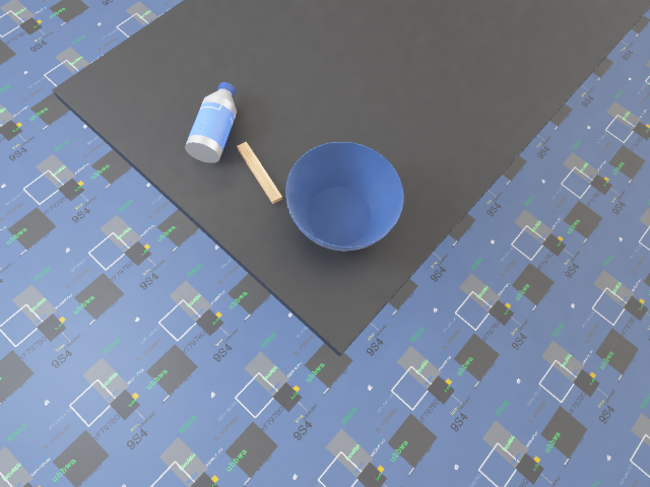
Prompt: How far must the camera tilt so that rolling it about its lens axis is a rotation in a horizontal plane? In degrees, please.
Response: 23

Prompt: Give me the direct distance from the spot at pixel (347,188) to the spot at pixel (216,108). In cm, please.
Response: 26.8

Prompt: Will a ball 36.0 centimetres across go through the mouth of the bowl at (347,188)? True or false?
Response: false

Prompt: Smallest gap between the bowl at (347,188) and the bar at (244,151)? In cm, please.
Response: 3.5

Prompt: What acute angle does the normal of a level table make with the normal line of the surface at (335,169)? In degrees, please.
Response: 61

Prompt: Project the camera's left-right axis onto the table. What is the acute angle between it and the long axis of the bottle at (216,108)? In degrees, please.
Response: 77

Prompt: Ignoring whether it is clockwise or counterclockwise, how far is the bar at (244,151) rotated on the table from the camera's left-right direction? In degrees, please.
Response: 58

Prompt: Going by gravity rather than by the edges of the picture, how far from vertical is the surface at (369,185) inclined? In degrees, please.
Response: 31

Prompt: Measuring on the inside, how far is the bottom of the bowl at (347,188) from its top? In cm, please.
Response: 8.7

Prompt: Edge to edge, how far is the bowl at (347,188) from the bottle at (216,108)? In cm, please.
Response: 14.3

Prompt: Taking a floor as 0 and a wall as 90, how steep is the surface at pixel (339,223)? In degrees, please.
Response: 0

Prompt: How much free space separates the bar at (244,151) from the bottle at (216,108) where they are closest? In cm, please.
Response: 2.1

